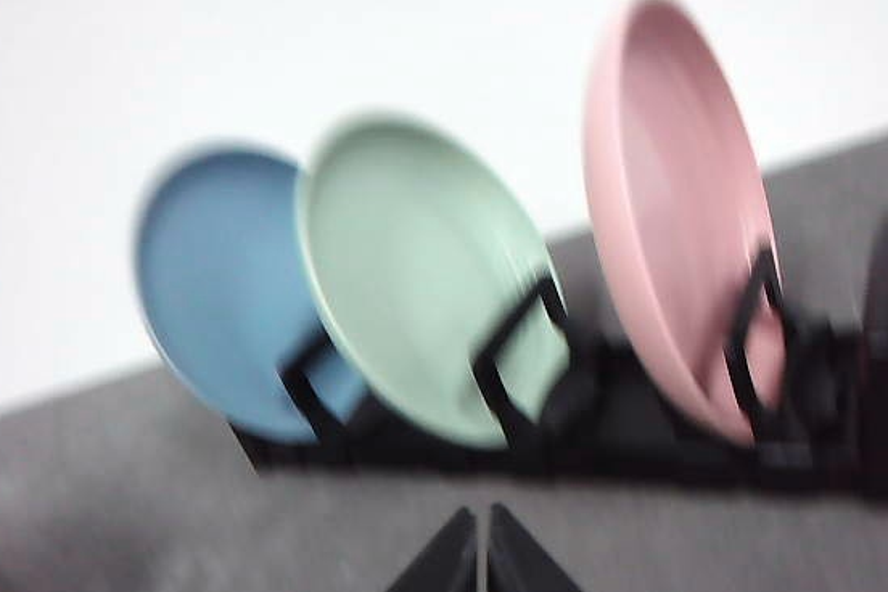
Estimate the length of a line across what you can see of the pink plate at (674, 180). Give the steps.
Actual size ≈ 18.8 cm
Opposite edges: (632, 5), (730, 439)
Size in pixels = √((730 − 632)² + (439 − 5)²) = 445 px
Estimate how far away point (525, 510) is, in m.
0.38
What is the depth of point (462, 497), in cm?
41.1
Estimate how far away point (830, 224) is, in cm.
55.5
